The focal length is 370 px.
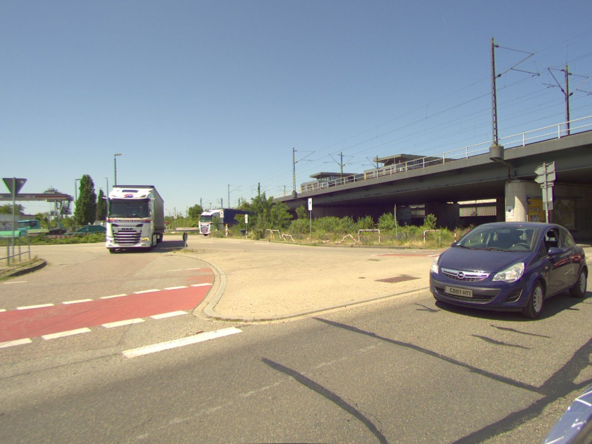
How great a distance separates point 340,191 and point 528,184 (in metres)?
30.0

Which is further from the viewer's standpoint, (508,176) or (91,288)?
(508,176)

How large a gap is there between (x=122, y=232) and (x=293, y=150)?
48.7 meters

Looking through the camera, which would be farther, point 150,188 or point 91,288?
point 150,188

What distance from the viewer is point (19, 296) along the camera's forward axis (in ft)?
25.3

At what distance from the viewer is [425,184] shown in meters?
39.0

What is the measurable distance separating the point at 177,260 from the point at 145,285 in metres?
7.25

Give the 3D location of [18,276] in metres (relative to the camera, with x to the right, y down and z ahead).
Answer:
(-8.27, 1.56, 10.88)

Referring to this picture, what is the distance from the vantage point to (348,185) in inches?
1966

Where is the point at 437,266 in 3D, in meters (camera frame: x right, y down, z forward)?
(2.51, 0.75, 6.55)

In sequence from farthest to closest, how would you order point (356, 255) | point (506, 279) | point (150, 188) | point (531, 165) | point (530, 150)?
point (531, 165) > point (530, 150) > point (150, 188) > point (356, 255) > point (506, 279)

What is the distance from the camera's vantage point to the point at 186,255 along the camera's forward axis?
62.6 ft

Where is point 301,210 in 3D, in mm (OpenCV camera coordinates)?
(991, -2007, 66768)

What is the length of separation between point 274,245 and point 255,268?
1380 centimetres

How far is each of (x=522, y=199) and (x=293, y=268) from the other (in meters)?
23.9

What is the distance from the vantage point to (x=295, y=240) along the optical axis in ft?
98.2

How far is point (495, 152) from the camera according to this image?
27639 mm

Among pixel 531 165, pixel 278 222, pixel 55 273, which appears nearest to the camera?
pixel 55 273

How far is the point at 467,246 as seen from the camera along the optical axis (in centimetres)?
674

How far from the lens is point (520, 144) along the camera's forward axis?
27645 millimetres

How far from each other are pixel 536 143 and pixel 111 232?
2842 cm

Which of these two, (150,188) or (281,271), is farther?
(150,188)

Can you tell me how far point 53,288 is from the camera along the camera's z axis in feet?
28.7
